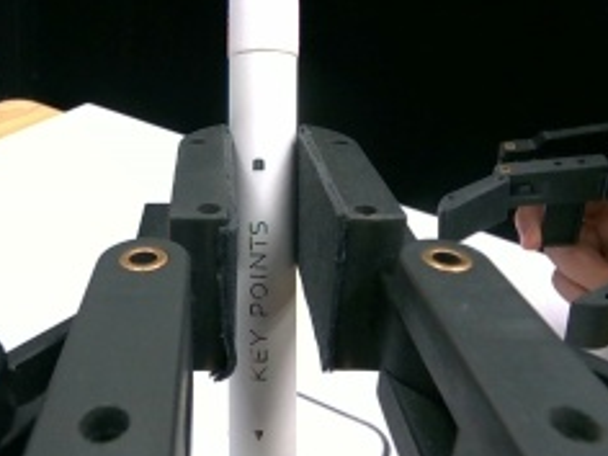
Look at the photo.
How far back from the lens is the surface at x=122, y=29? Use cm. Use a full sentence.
From where the picture was taken, the surface at x=122, y=29 is about 98.7 cm away.

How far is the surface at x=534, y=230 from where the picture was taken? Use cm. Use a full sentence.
The surface at x=534, y=230 appears at a camera distance of 29.6 cm.

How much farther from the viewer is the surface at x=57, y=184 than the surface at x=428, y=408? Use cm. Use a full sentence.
The distance from the camera to the surface at x=57, y=184 minus the distance to the surface at x=428, y=408 comes out to 34.0 cm.

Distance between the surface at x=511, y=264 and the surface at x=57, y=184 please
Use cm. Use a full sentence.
The Euclidean distance from the surface at x=511, y=264 to the surface at x=57, y=184 measures 35.0 cm.

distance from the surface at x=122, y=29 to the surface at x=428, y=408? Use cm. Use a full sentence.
The surface at x=122, y=29 and the surface at x=428, y=408 sit about 105.3 cm from each other.

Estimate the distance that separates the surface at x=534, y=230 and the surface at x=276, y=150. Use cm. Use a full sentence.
Taking depth into account, the surface at x=534, y=230 and the surface at x=276, y=150 are 23.3 cm apart.

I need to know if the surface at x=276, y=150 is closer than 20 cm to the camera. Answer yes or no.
Yes

